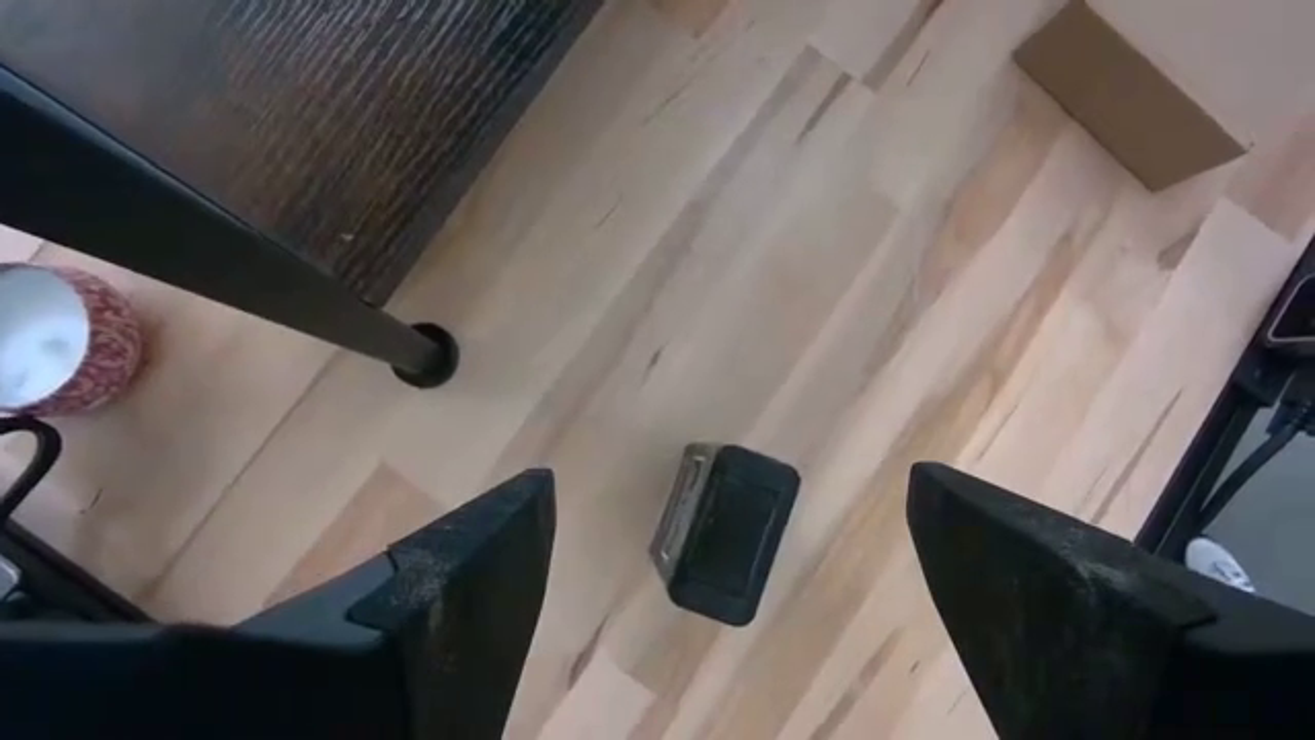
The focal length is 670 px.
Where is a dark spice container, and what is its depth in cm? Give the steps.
Location: (724, 529)
Edges: (692, 610), (748, 451)
Span in pixels = √((748 − 692)² + (610 − 451)²) = 169 px
Real span ≈ 5.7 cm
Depth = focal length × real span ÷ span in pixels = 670 × 5.7 ÷ 169 = 22.6 cm
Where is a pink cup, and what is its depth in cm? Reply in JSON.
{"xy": [50, 338], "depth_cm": 25.3}
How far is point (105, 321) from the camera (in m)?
0.262
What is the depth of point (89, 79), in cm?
18.9
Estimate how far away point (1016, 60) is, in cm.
34.0
